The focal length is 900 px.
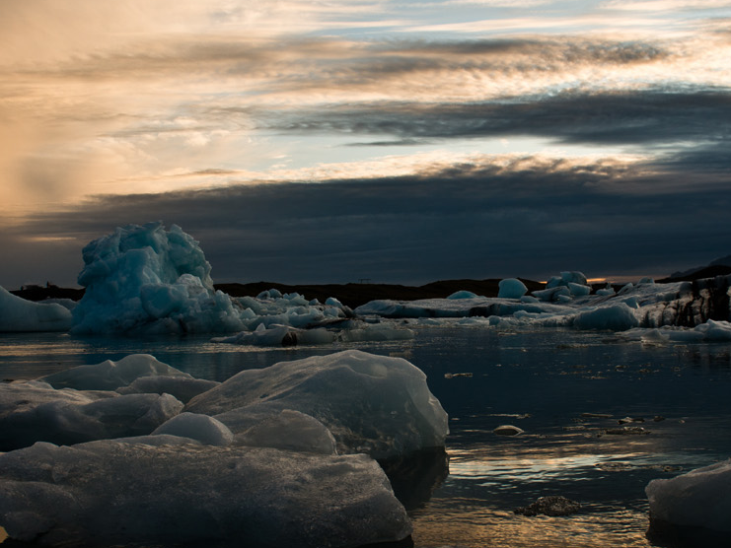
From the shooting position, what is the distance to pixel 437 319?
42409 mm

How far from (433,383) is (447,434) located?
5.22 m

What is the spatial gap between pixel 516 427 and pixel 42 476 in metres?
4.46

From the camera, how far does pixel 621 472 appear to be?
598 centimetres

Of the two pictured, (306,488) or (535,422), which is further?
(535,422)

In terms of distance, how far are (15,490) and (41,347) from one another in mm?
22799

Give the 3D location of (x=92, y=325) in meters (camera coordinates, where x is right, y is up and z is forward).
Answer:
(-9.71, -1.92, 32.96)

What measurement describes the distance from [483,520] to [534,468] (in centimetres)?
152

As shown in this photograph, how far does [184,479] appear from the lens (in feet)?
15.9

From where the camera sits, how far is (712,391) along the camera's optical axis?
1082 cm

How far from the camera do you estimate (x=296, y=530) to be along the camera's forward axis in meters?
4.33

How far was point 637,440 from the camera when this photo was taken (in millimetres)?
7282

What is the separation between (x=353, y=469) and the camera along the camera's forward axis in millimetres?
4877

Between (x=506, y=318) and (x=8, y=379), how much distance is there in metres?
23.3

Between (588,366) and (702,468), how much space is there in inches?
395

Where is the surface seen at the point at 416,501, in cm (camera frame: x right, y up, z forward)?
(31, -137, 533)

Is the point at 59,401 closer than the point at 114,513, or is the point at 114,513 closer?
the point at 114,513

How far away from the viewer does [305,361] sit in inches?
309

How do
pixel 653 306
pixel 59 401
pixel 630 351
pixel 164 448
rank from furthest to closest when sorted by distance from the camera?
1. pixel 653 306
2. pixel 630 351
3. pixel 59 401
4. pixel 164 448

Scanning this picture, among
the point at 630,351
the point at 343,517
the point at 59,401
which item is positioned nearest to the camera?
the point at 343,517

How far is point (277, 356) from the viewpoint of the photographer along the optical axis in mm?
21029

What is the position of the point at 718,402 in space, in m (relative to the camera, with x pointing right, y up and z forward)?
(3.95, -1.44, 9.72)

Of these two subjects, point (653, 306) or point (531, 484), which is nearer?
point (531, 484)
